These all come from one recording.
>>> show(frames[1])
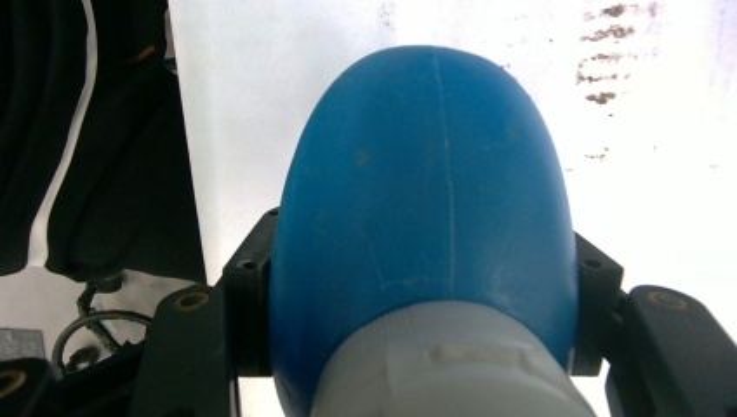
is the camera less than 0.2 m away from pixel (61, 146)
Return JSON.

{"answer": false}

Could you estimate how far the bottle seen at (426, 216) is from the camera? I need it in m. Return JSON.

{"answer_m": 0.070}

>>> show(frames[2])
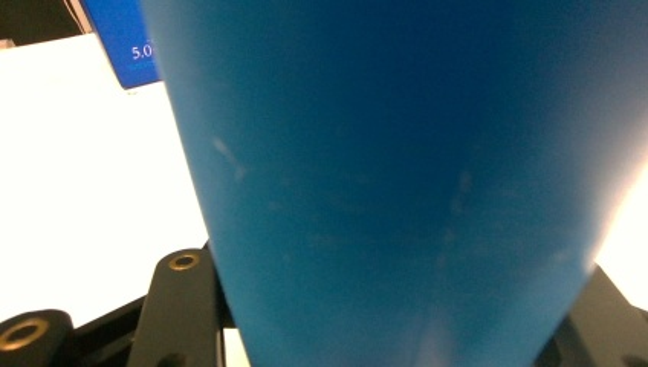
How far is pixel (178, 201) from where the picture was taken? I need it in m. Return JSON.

{"answer_m": 0.195}

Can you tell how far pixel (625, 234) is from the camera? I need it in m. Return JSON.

{"answer_m": 0.170}

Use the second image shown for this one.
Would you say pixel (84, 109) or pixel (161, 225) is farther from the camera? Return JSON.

{"answer": "pixel (84, 109)"}

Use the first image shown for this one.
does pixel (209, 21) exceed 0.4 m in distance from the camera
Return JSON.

{"answer": false}

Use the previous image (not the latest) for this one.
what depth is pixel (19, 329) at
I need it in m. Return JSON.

{"answer_m": 1.012}

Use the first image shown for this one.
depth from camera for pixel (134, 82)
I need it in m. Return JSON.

{"answer_m": 0.325}

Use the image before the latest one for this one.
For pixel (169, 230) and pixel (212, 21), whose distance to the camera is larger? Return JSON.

{"answer": "pixel (169, 230)"}

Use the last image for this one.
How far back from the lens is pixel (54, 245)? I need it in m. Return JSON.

{"answer_m": 0.173}

